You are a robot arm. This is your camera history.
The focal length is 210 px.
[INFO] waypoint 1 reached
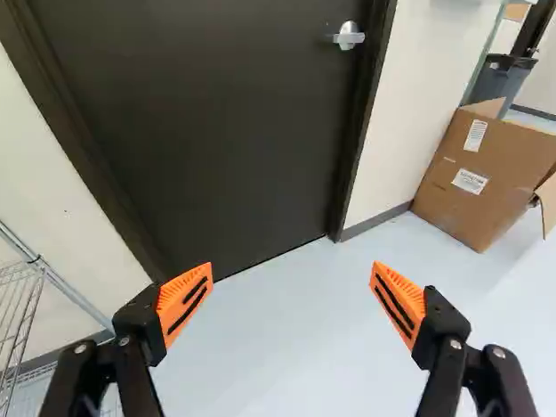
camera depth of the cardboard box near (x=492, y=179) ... 1.04 m
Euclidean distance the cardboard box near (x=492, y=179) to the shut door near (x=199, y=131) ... 1.39 m
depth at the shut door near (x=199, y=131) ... 0.69 m
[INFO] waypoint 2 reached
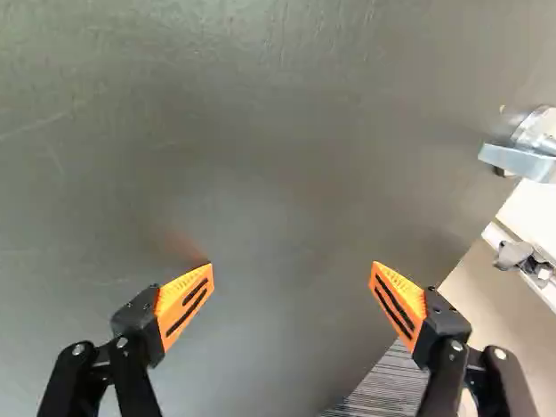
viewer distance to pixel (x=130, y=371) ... 0.09 m
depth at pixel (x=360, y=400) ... 0.79 m
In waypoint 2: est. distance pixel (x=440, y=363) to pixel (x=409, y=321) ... 0.03 m
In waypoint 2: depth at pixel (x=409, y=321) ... 0.12 m
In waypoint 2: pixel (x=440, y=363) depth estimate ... 0.09 m
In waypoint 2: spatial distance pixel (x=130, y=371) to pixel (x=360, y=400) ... 1.07 m
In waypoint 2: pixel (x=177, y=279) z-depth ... 0.15 m
